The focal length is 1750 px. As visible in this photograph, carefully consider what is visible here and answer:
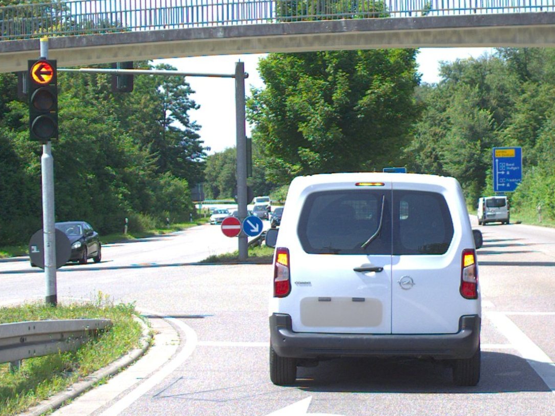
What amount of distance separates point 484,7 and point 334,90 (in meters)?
11.8

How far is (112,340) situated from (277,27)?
28872 millimetres

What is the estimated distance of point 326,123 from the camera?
2212 inches

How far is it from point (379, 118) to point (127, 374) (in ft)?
134

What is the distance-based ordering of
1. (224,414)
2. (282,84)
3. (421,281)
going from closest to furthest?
(224,414) < (421,281) < (282,84)

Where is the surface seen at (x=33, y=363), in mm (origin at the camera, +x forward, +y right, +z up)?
(14840, -2073, -1310)

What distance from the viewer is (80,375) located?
583 inches

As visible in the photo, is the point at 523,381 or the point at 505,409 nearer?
the point at 505,409

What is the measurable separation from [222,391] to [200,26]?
1296 inches

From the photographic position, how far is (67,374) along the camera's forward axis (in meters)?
14.8

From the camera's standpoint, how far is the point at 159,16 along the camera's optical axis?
50428 mm

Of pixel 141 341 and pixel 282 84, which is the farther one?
pixel 282 84

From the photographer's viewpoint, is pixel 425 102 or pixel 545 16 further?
pixel 425 102

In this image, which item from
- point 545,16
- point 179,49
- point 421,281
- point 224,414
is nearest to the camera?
point 224,414

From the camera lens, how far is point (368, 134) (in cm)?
5689

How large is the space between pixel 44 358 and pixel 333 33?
3245 cm

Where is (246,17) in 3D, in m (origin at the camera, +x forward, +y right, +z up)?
(46.32, -0.82, 5.02)

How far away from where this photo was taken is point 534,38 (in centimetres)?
4437

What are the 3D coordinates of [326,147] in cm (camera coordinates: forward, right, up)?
(5638, 157, 193)

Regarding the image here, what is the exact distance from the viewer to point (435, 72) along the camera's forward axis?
67612 mm

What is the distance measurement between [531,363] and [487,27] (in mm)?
28461

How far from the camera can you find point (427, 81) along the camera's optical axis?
67.6 meters

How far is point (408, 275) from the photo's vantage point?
14246 millimetres
